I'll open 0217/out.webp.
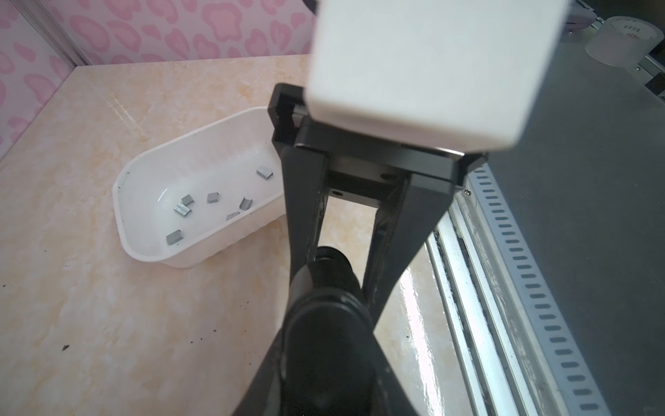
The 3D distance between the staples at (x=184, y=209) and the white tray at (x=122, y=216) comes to 7.6 cm.
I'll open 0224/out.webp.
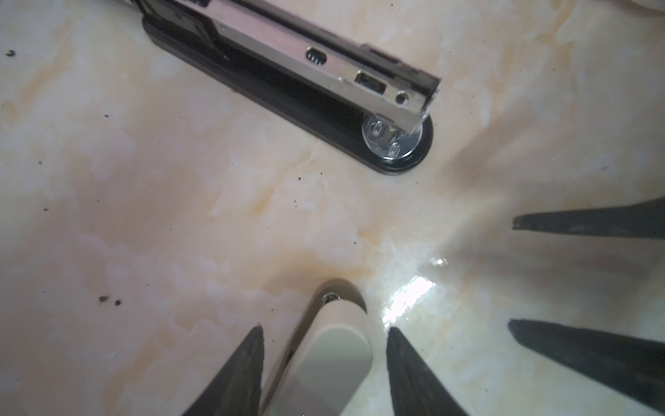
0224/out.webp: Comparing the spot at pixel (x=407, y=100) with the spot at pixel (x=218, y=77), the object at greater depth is the spot at pixel (x=218, y=77).
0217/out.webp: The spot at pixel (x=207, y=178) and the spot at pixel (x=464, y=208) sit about 40.1 cm from each other.
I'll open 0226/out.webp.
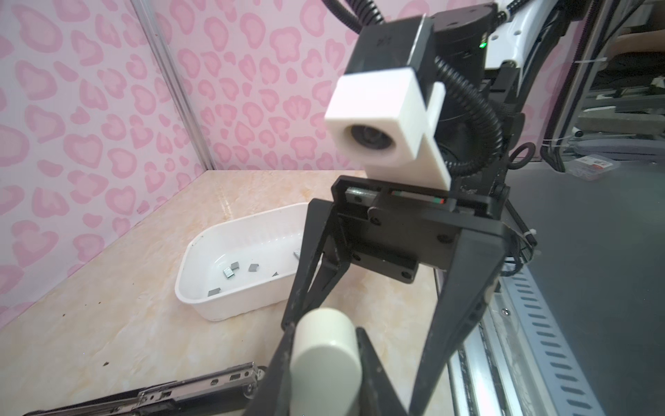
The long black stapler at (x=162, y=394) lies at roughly 26.4 cm from the camera.
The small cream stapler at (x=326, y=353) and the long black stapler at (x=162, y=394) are 31.3 cm apart.
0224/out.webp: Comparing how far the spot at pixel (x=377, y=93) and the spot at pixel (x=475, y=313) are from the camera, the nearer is the spot at pixel (x=377, y=93).
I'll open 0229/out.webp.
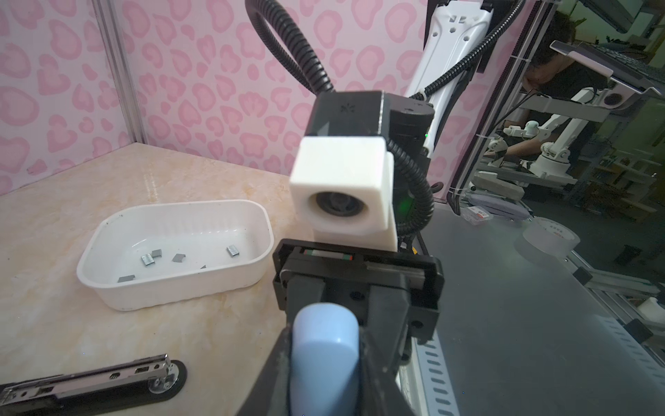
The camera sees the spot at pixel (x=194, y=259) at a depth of 40.3 cm.
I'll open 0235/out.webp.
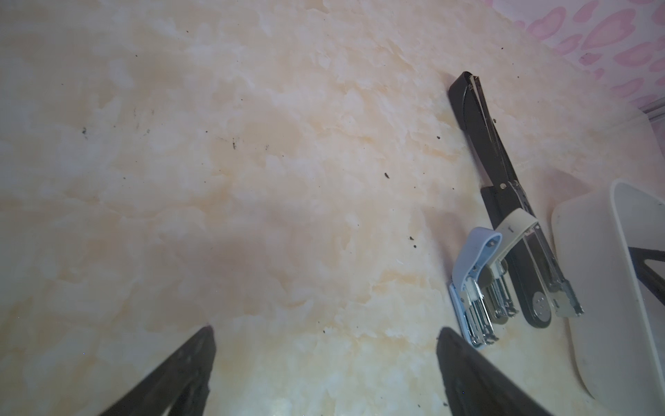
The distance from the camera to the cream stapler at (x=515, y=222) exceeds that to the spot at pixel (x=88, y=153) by 3.7 cm.
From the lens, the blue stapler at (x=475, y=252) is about 19.1 cm away.
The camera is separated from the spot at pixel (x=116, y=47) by 18.0 cm.
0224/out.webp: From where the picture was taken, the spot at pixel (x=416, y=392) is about 6.7 cm away.
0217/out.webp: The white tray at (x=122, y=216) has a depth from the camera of 27.8 cm.
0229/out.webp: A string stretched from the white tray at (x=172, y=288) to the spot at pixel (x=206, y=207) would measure 16.1 cm.
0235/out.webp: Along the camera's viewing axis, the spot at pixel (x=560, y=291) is 23.3 cm out.
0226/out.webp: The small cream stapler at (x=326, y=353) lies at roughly 6.7 cm from the camera.
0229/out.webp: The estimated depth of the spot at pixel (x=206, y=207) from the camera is 43.8 cm.
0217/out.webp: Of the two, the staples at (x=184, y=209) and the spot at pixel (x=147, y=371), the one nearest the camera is the spot at pixel (x=147, y=371).
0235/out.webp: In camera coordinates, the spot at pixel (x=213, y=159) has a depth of 18.3 cm.
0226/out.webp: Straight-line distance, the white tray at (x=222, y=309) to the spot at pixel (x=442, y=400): 28.9 cm.
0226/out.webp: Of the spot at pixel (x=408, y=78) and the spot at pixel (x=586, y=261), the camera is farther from the spot at pixel (x=586, y=261).
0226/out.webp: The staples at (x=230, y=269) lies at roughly 42.7 cm from the camera.
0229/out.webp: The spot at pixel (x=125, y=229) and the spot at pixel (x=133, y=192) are 19.3 cm apart.
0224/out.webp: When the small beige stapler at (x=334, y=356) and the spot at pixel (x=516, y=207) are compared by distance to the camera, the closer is the small beige stapler at (x=334, y=356).
